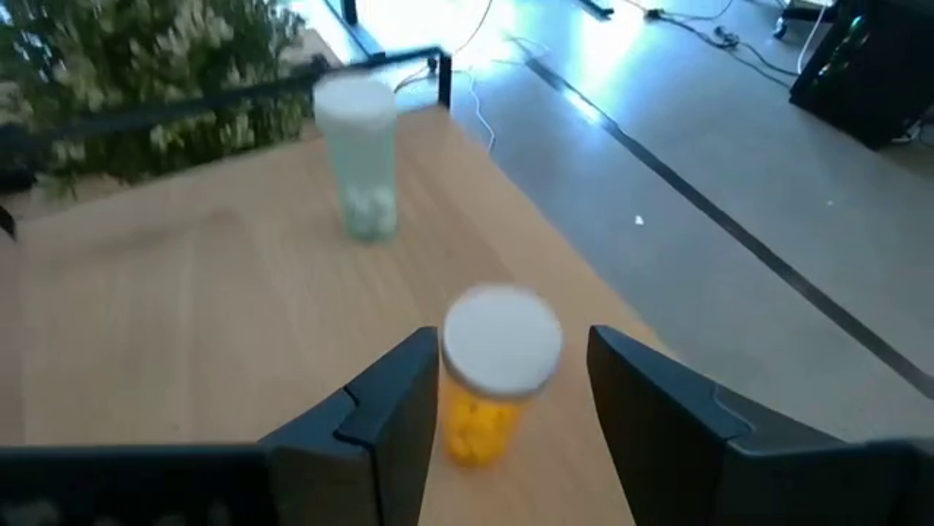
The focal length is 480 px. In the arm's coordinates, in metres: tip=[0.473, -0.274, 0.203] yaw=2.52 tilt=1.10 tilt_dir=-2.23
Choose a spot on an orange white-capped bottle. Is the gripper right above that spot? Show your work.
Orange white-capped bottle: pixel (491, 374)
Where the gripper would land: (522, 344)
Offset right in the image ≈ -0.008 m
Offset up in the image ≈ -0.011 m
Image right, in the arm's axes = (cos(yaw), sin(yaw)) = (cos(2.52), sin(2.52)) = (-0.813, 0.582)
Image up, in the arm's axes = (-sin(yaw), cos(yaw)) = (-0.582, -0.813)
Move = offset right × image right + offset up × image up = -0.008 × (-0.813, 0.582) + (-0.011) × (-0.582, -0.813) = (0.013, 0.004) m
Goal = tip + move = (0.473, -0.274) + (0.013, 0.004) = (0.486, -0.270) m
Distance to move = √(0.013² + 0.004²) = 0.014 m
Lined up (within 0.02 m)? 0.014 < 0.02, so yes
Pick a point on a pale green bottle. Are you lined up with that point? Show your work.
Pale green bottle: pixel (359, 155)
Where the gripper would land: (522, 344)
Offset right in the image ≈ -0.051 m
Offset up in the image ≈ 0.079 m
Image right, in the arm's axes = (cos(yaw), sin(yaw)) = (cos(2.52), sin(2.52)) = (-0.813, 0.582)
Image up, in the arm's axes = (-sin(yaw), cos(yaw)) = (-0.582, -0.813)
Move = offset right × image right + offset up × image up = -0.051 × (-0.813, 0.582) + 0.079 × (-0.582, -0.813) = (-0.005, -0.094) m
Goal = tip + move = (0.473, -0.274) + (-0.005, -0.094) = (0.468, -0.368) m
Distance to move = √((-0.005)² + (-0.094)²) = 0.094 m
Lined up (within 0.02 m)? 0.094 ≥ 0.02, so no
